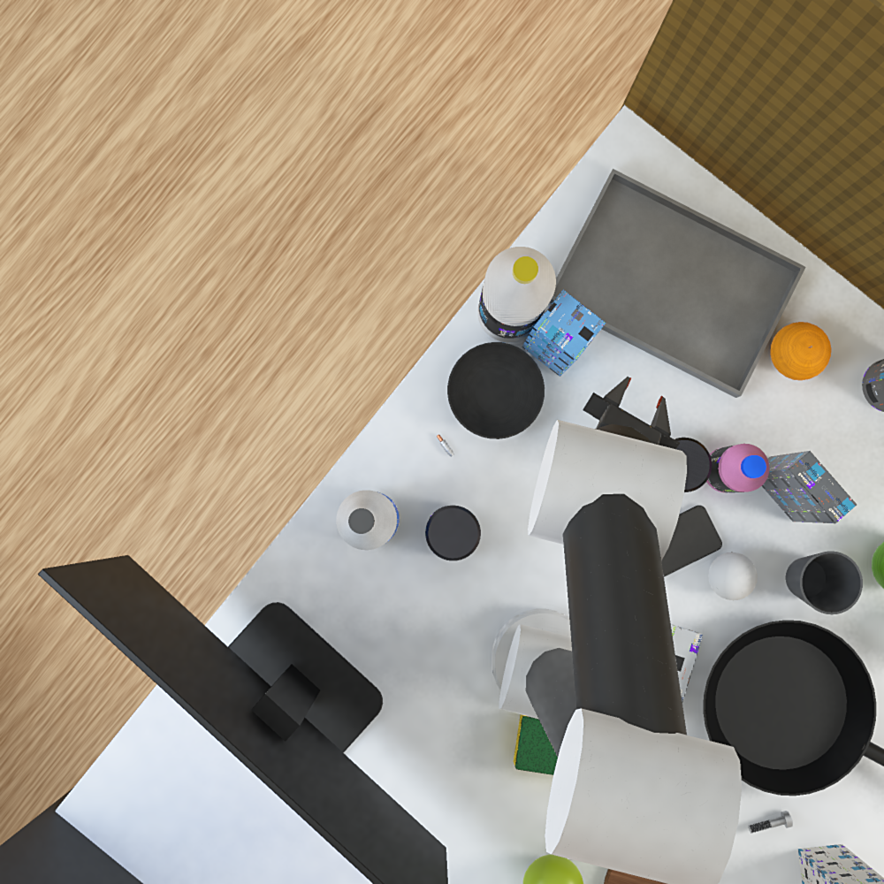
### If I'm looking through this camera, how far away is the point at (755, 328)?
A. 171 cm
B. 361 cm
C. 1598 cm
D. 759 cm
A

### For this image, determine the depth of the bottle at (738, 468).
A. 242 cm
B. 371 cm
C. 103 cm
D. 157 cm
D

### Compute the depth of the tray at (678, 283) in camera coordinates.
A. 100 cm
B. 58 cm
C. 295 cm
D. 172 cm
D

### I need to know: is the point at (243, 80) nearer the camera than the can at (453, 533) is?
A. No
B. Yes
A

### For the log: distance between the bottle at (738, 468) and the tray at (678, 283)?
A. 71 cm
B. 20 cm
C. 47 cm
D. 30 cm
D

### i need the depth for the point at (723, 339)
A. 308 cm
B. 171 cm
B

